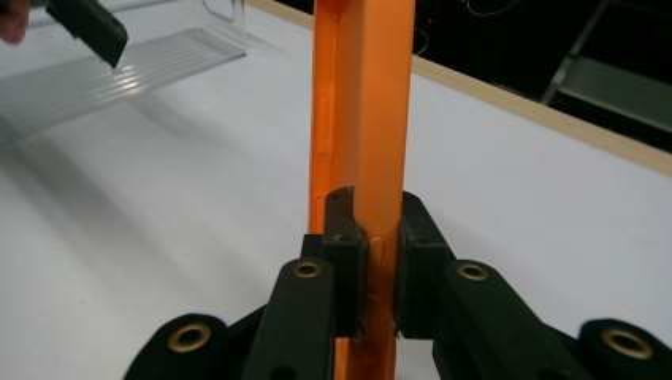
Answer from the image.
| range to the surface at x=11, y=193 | 22.0 centimeters |
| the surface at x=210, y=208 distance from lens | 22.8 centimeters |
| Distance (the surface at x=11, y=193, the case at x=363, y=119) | 26.1 centimeters |
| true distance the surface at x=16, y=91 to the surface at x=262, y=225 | 26.3 centimeters |
